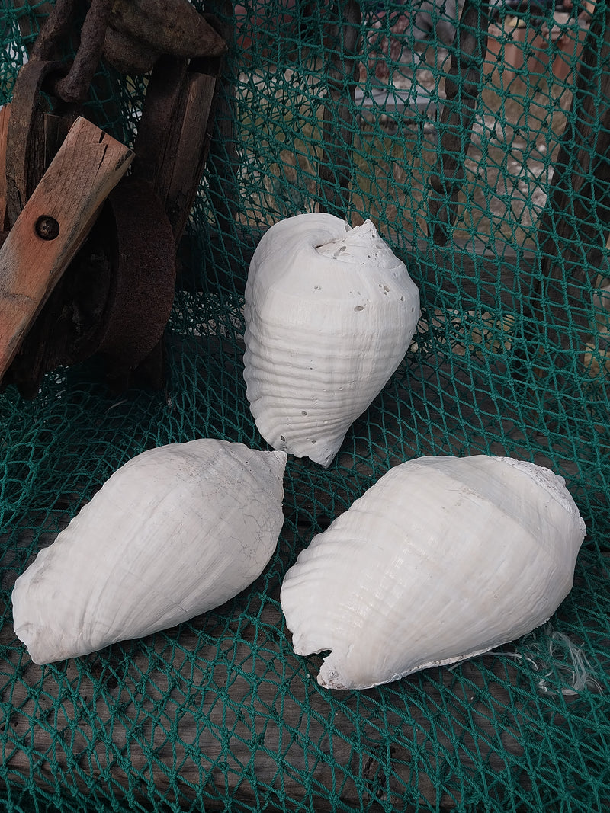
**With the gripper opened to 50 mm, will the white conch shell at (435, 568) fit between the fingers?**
no

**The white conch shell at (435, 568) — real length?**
about 175 mm

